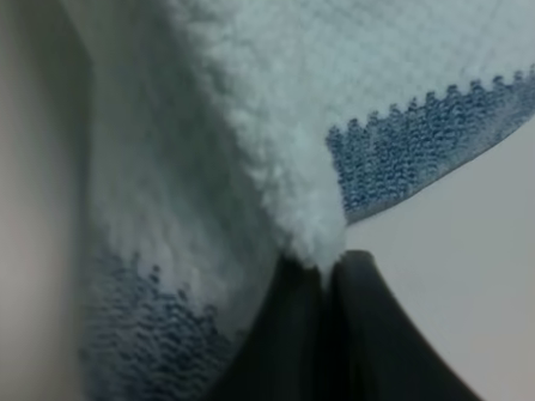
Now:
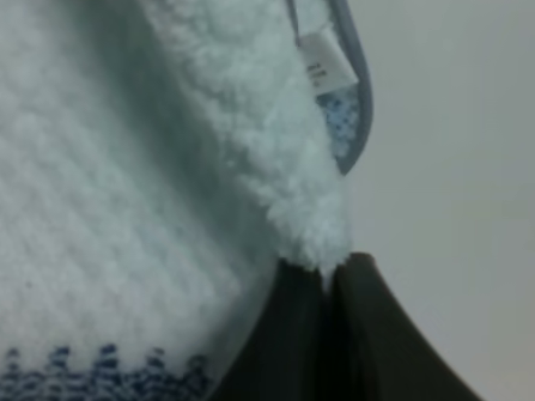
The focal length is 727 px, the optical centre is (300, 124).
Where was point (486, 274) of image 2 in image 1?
out of view
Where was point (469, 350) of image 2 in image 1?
out of view
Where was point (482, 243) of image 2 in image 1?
out of view
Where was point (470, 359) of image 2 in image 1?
out of view
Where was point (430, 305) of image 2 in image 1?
out of view
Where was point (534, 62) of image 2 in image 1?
out of view
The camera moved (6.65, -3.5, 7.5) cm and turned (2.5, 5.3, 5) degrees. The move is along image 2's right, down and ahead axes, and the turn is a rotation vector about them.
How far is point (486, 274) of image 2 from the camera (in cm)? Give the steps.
In image 1: out of view, so can't triangulate
Depth by eye: about 28.7 cm
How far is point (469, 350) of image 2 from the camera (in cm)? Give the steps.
In image 1: out of view, so can't triangulate
Depth by eye: about 29.0 cm
